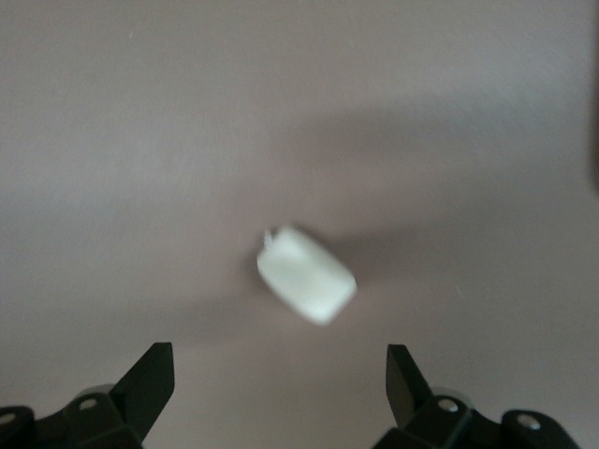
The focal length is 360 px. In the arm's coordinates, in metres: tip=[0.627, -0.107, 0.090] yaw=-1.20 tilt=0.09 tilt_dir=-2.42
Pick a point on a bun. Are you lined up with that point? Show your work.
Bun: pixel (308, 273)
Spot straight below the gripper: (283, 289)
Gap right in the picture ≈ 0.017 m
Gap up in the picture ≈ 0.021 m
Picture right, in the arm's axes = (cos(yaw), sin(yaw)) = (cos(-1.20), sin(-1.20)) = (0.362, -0.932)
Picture up, in the arm's axes = (-sin(yaw), cos(yaw)) = (0.932, 0.362)
Move = gap right × picture right + gap up × picture up = 0.017 × (0.362, -0.932) + 0.021 × (0.932, 0.362) = (0.026, -0.008) m
Goal = tip + move = (0.627, -0.107) + (0.026, -0.008) = (0.653, -0.115) m
Distance to move = √(0.026² + (-0.008)²) = 0.027 m
Lined up (within 0.02 m)? 0.027 ≥ 0.02, so no
